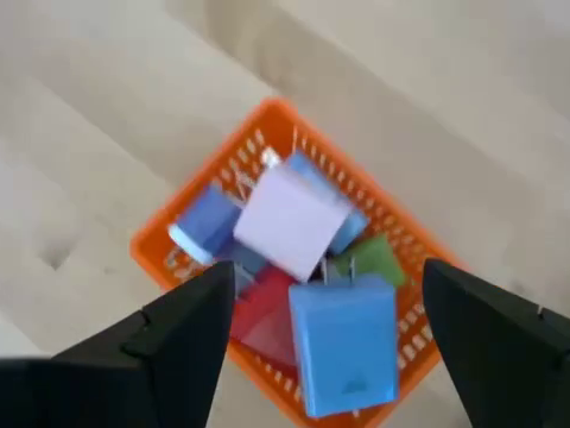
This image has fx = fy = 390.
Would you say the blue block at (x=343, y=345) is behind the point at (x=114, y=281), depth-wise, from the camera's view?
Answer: no
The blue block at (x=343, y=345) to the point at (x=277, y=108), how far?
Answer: 11.8 centimeters
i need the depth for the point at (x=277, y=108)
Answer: 19.7 centimeters
